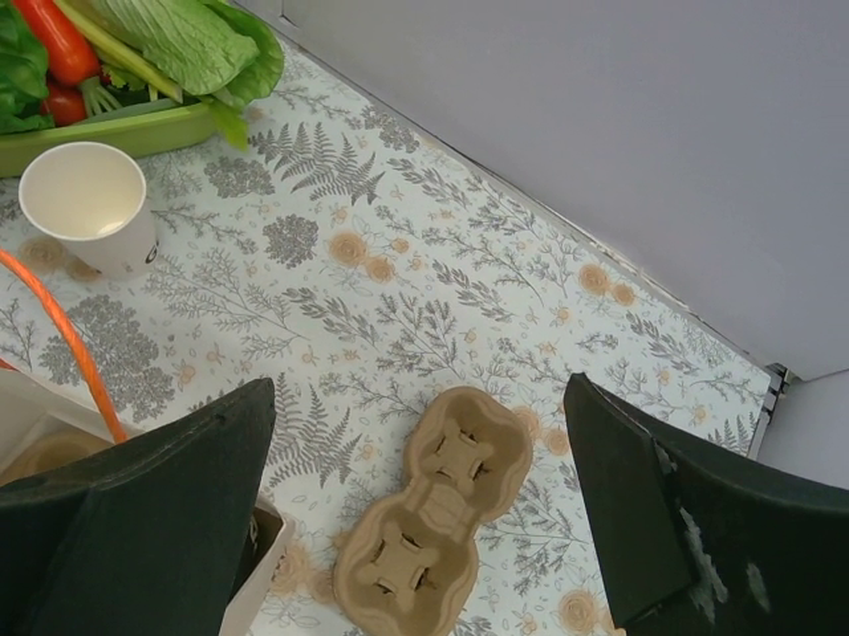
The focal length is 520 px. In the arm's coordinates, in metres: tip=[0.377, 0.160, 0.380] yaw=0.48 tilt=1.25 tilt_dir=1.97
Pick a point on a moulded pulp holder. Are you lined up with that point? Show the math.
Moulded pulp holder: pixel (405, 575)
Going straight down, the gripper lands at: (337, 485)
Gap right in the picture ≈ 0.061 m
Gap up in the picture ≈ -0.076 m
Picture right, in the arm's axes = (cos(yaw), sin(yaw)) = (cos(0.48), sin(0.48)) = (0.887, 0.462)
Picture up, in the arm's axes = (-sin(yaw), cos(yaw)) = (-0.462, 0.887)
Move = gap right × picture right + gap up × picture up = 0.061 × (0.887, 0.462) + (-0.076) × (-0.462, 0.887) = (0.089, -0.039) m
Target = tip + move = (0.377, 0.160) + (0.089, -0.039) = (0.466, 0.121) m
Distance to move = √(0.089² + (-0.039)²) = 0.097 m
Lined up (within 0.02 m)? 0.097 ≥ 0.02, so no
